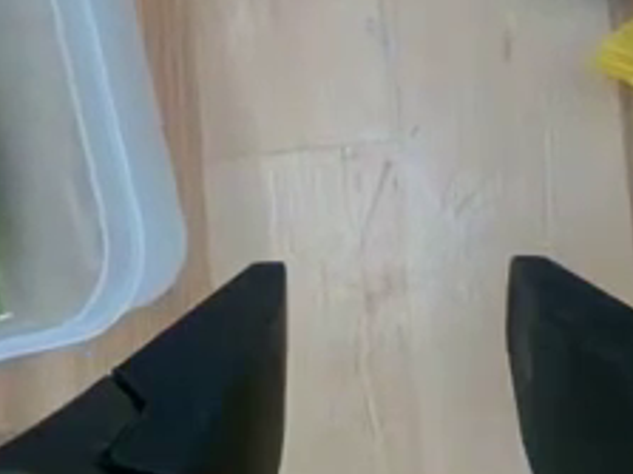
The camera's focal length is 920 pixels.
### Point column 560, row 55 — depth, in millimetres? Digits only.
169

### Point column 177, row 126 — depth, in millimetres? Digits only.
202

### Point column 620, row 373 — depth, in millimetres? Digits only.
76

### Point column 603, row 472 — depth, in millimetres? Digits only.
80

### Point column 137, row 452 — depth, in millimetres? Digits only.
64

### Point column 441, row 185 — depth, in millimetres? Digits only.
180

